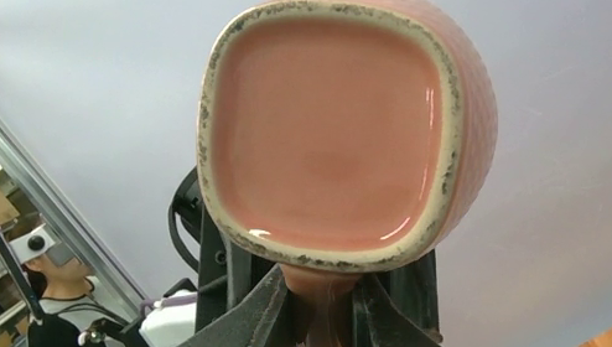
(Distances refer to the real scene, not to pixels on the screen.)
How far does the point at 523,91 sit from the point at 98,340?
24.69 inches

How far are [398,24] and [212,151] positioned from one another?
1.62 inches

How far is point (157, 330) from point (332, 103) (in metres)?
0.475

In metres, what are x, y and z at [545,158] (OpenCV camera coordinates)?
(0.343, -0.022, 0.738)

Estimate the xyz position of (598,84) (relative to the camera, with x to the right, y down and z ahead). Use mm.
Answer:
(402, -122, 705)

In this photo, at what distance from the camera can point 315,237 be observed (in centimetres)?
10.3

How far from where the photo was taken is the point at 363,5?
0.306ft

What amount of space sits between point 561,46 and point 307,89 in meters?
0.711

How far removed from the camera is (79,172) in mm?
841

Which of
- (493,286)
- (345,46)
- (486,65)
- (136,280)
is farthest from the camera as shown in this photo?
(136,280)

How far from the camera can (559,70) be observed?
2.323 feet

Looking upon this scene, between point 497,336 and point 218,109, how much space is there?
82.4cm

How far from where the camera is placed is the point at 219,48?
9.9 centimetres

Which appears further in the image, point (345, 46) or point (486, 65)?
point (486, 65)

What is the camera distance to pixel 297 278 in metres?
0.116

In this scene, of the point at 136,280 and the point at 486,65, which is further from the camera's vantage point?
the point at 136,280

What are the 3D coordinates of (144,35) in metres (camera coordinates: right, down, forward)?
(-0.224, -0.192, 0.775)

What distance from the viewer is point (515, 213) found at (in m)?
0.762

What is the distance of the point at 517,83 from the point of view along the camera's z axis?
0.721 metres

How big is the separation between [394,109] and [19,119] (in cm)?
86.2

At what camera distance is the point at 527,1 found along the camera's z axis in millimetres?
695

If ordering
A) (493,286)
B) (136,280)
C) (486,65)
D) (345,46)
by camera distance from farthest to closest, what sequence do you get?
1. (136,280)
2. (493,286)
3. (486,65)
4. (345,46)

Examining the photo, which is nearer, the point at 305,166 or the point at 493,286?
the point at 305,166
